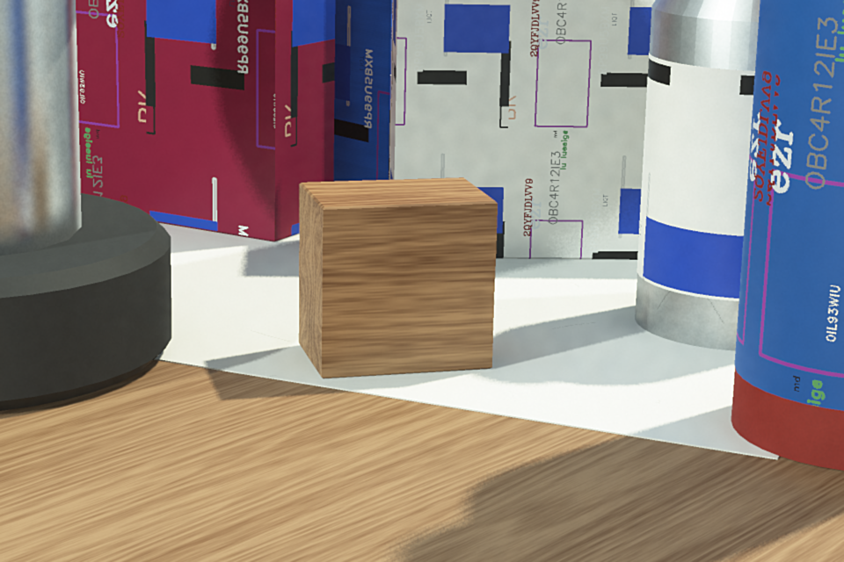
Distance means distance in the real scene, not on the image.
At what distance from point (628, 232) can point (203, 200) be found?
15.2 centimetres

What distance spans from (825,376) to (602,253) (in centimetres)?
20.1

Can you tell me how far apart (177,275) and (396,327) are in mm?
125

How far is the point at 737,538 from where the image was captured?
39.9 centimetres

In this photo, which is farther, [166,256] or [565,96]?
[565,96]

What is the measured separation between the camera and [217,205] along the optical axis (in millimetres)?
655

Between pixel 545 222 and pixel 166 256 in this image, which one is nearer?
pixel 166 256

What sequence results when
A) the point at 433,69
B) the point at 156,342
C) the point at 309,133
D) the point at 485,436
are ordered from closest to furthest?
the point at 485,436 → the point at 156,342 → the point at 433,69 → the point at 309,133

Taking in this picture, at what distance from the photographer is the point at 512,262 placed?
627mm

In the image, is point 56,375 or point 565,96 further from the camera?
point 565,96

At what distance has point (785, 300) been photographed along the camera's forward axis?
1.442 ft

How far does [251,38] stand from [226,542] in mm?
279

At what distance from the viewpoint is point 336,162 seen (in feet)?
2.30

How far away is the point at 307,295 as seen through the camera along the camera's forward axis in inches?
20.17

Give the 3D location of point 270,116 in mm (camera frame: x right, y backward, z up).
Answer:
(-53, -635, 57)

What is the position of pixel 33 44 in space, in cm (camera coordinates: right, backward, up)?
(-10.1, -47.5, 6.1)

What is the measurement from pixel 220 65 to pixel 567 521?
0.29 meters

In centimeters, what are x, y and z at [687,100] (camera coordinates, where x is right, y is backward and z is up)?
(7.6, -52.2, 5.1)

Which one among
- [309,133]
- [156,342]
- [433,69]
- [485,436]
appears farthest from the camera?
[309,133]

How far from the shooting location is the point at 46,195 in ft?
1.60

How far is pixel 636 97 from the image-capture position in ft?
2.03

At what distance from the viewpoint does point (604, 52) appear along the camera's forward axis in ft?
2.01
